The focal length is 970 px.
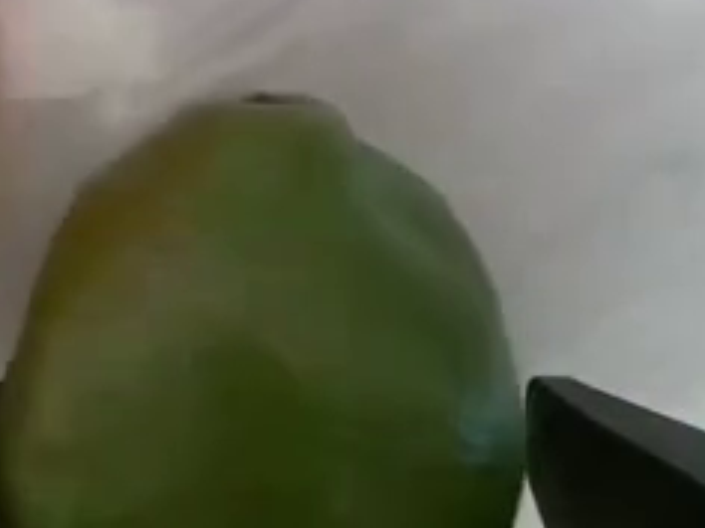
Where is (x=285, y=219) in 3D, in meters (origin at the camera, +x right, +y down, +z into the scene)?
(-0.006, -0.004, 0.078)

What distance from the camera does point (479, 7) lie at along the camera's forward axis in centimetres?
10.7

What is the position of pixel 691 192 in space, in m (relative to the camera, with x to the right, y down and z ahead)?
(0.037, -0.008, 0.115)

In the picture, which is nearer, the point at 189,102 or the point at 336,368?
the point at 336,368

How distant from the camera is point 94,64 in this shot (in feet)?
0.341

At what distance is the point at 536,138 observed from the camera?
0.112 metres

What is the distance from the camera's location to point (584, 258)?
0.116 metres

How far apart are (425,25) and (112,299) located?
0.050m

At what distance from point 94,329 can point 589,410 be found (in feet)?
0.164

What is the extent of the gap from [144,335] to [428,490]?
1.03 inches

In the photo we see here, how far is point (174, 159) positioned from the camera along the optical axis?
0.264ft

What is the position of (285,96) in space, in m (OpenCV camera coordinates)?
(-0.008, -0.018, 0.106)

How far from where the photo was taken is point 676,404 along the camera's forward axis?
123mm

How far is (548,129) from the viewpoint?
11.1 centimetres

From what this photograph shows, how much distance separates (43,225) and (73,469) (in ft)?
0.146

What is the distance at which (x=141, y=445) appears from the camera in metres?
0.073

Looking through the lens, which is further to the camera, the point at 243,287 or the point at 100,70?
the point at 100,70

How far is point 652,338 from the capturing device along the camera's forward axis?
120mm

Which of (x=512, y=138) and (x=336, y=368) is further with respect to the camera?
(x=512, y=138)

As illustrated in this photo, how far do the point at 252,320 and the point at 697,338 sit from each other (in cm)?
6.5
